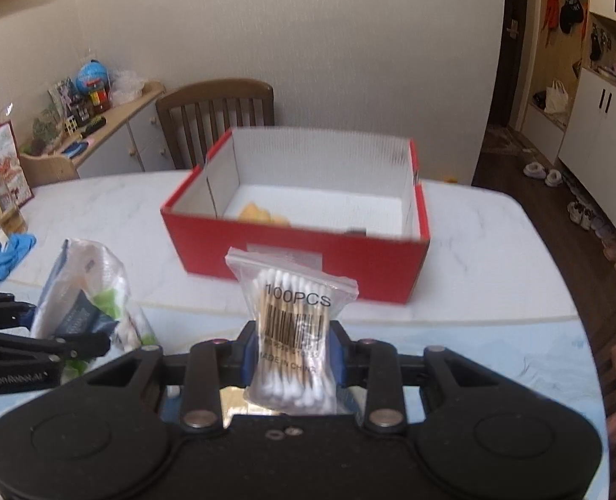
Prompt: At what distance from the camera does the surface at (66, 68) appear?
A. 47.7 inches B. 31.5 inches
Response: B. 31.5 inches

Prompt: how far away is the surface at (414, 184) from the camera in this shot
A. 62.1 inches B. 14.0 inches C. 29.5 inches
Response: B. 14.0 inches

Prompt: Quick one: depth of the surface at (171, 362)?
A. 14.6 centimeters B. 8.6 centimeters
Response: B. 8.6 centimeters

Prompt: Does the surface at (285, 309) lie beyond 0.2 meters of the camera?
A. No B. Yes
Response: A. No

